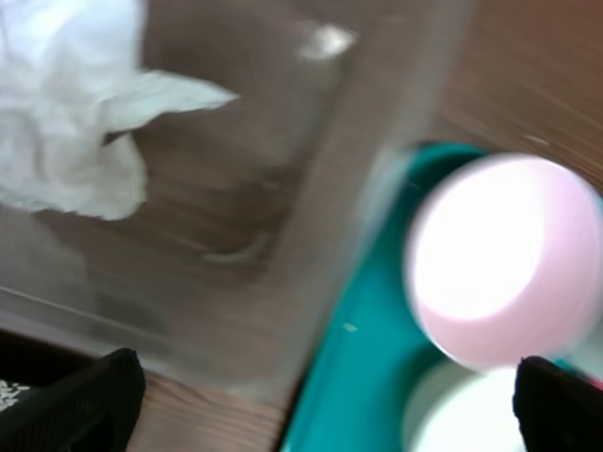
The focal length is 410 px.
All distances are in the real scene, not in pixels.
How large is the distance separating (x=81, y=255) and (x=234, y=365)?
0.109 m

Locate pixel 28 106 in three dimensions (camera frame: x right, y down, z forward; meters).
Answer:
(-0.118, -0.052, 0.184)

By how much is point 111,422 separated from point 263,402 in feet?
0.630

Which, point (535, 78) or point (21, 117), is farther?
point (535, 78)

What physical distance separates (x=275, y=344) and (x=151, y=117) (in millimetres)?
149

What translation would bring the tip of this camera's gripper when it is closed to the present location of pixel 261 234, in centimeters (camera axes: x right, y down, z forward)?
(-2.9, -2.9, 15.0)

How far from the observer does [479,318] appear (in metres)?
0.253

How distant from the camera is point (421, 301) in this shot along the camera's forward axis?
240mm

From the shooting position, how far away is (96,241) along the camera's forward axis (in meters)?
0.235

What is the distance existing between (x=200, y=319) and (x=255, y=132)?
0.379 ft

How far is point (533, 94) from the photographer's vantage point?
25.0 cm

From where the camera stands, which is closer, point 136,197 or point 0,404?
point 136,197

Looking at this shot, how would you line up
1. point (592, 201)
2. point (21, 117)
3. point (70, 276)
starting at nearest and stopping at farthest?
point (21, 117) → point (592, 201) → point (70, 276)

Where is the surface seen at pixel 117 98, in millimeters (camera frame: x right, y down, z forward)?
(-85, -59, 195)

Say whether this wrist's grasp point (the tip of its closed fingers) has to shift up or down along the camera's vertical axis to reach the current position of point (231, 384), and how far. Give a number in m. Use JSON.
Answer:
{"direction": "down", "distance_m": 0.065}

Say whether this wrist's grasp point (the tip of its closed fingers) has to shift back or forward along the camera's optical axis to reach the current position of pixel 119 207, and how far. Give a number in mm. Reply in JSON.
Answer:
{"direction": "forward", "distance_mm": 105}

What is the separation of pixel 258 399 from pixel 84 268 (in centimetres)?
13.1

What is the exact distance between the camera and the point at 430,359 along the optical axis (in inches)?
10.63

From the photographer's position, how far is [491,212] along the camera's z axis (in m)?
0.241

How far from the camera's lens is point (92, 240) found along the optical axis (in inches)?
9.24

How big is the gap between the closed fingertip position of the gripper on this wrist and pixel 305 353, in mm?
172

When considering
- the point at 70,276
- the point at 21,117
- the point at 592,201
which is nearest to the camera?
the point at 21,117

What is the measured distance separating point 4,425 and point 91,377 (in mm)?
17

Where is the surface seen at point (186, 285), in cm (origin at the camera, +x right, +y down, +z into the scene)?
(-6.7, 3.5, 24.5)

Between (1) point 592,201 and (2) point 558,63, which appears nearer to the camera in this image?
(1) point 592,201

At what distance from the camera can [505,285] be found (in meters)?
0.253

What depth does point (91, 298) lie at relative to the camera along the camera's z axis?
24.0 centimetres
